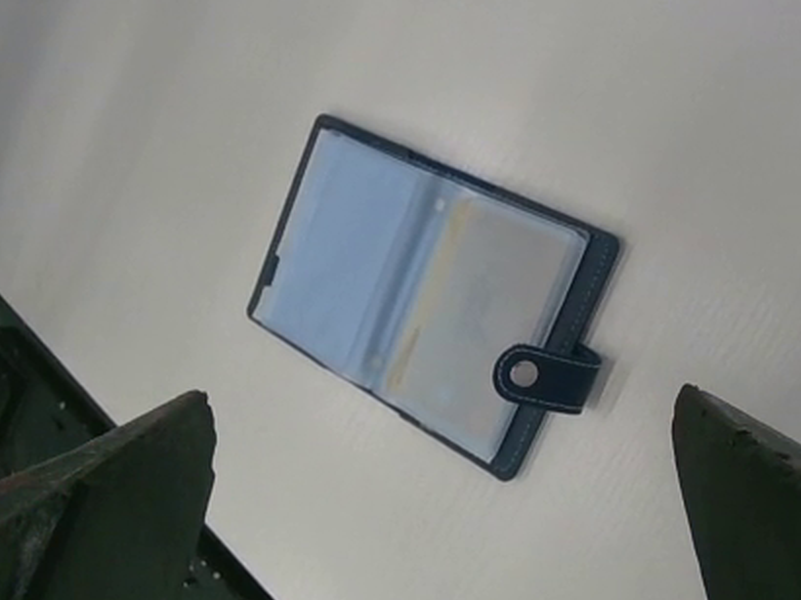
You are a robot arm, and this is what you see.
Can I get the width of the card holder seen at (419, 278) (millimetres)?
Answer:
I'd put it at 100 millimetres.
So how far away from us is the card holder seen at (419, 278) in this picture (millimetres)?
Answer:
320 millimetres, roughly.
